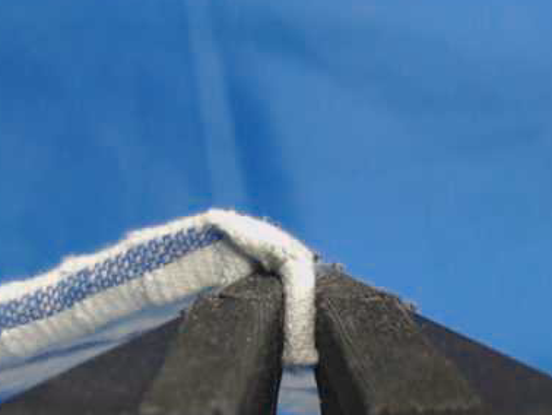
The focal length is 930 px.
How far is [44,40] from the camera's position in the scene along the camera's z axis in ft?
1.20

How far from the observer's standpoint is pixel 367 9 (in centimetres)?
37.0

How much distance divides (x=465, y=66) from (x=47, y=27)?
16.3cm

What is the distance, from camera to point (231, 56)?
36.2 centimetres

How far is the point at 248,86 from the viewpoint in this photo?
0.36 metres

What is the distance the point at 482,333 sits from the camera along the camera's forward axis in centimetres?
31.6

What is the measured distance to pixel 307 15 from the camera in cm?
36.9

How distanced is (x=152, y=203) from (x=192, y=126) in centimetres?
3.4

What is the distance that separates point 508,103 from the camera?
352 mm

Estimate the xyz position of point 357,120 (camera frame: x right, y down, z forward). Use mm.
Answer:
(30, -32, 350)

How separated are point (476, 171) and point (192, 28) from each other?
12.3cm

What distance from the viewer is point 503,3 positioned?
0.37 meters

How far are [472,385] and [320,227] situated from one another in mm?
242

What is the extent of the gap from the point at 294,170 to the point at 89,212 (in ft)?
0.25

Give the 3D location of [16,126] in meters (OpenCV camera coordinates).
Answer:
(-0.098, -0.031, 0.351)

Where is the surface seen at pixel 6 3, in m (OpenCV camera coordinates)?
(-0.107, -0.081, 0.374)

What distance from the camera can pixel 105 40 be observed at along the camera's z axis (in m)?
0.37

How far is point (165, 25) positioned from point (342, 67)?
0.07 metres
